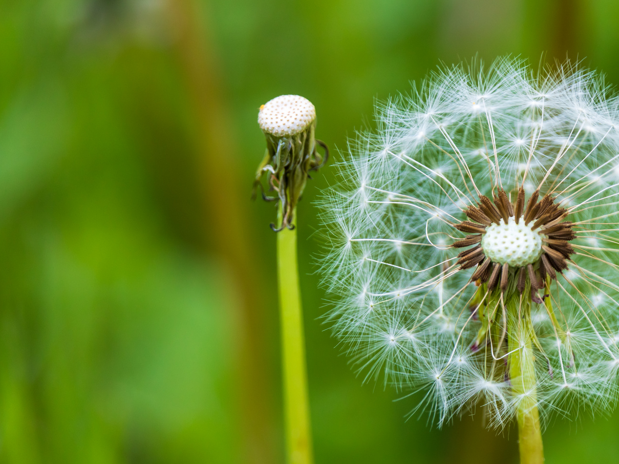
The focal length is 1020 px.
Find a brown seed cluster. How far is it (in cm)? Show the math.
Pixel: (516, 211)
Endpoints: (452, 245), (575, 235)
Size in pixels = √((575 − 452)² + (245 − 235)²) = 123 px
True size ≈ 1.4 cm
Depth = focal length × true size / size in pixels = 1020 × 1.4 / 123 = 11.6 cm
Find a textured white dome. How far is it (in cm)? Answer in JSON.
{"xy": [512, 242], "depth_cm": 11.4}
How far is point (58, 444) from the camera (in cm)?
14.1
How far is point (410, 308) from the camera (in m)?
0.135
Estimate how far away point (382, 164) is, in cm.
13.4
